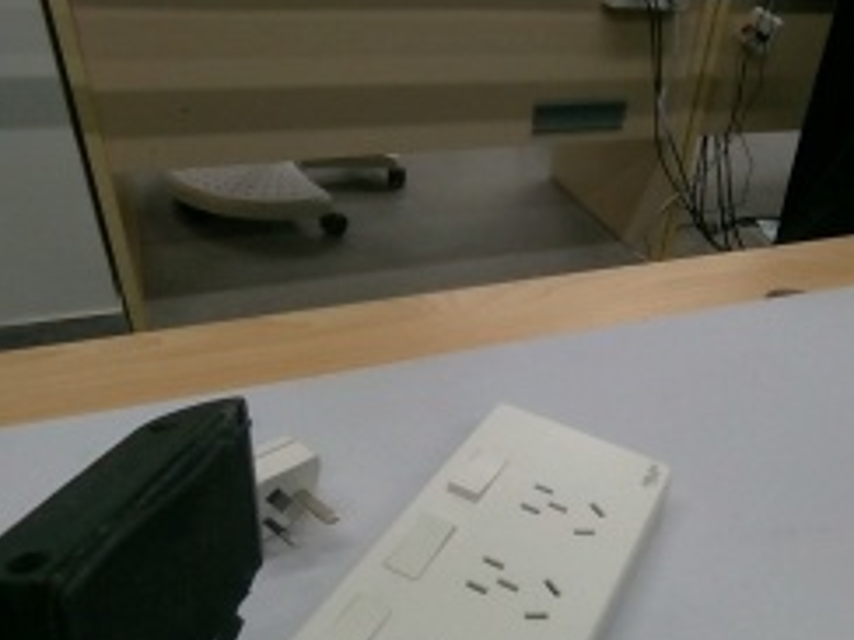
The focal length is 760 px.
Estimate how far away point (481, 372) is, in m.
0.410
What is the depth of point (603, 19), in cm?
144.2
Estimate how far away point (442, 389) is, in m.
0.394
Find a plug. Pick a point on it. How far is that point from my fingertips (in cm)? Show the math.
Where the fingertips would meet: at (583, 431), depth ≈ 11.4 cm
Plug: at (288, 463), depth ≈ 29.3 cm
Ahead = object depth − fingertip depth = 29.3 − 11.4 = 17.9 cm
Right of the fingertips ≈ -9.8 cm
Down from the fingertips ≈ 2.4 cm
Straight-line distance = √(ahead² + right² + down²) = √(17.9² + (-9.8)² + 2.4²) = 20.5 cm
